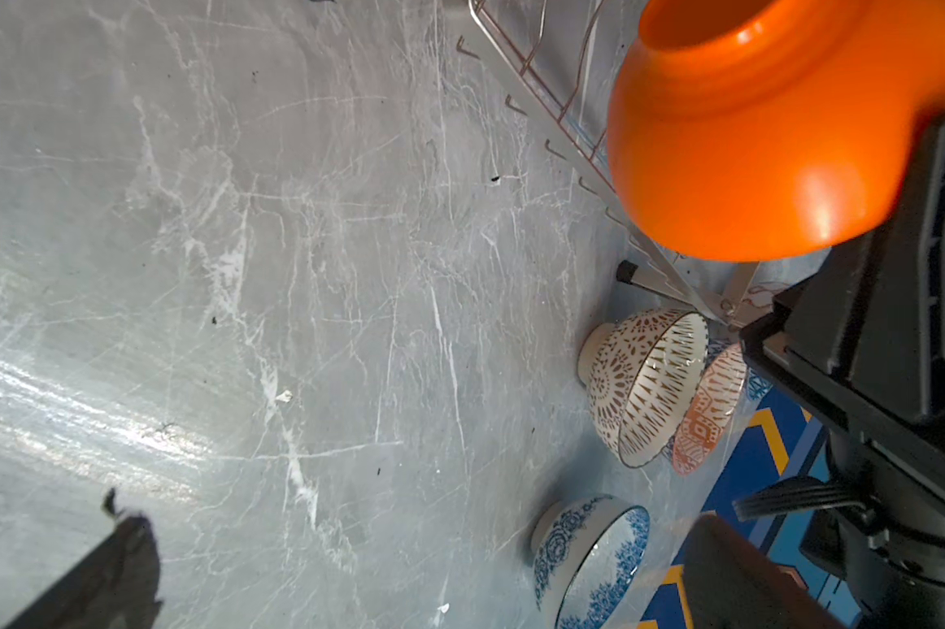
[request] If you faced the camera, which of your ears, right or left, would be nearer to the plain orange bowl @ [787, 113]?
[A] left
[B] right
[reply] [A] left
[request] Were the plain orange bowl @ [787, 113] exchanged with an item placed at the very middle of the picture, in which direction, left or right, would the plain orange bowl @ [787, 113] be carried?
[A] right
[B] left
[reply] [B] left
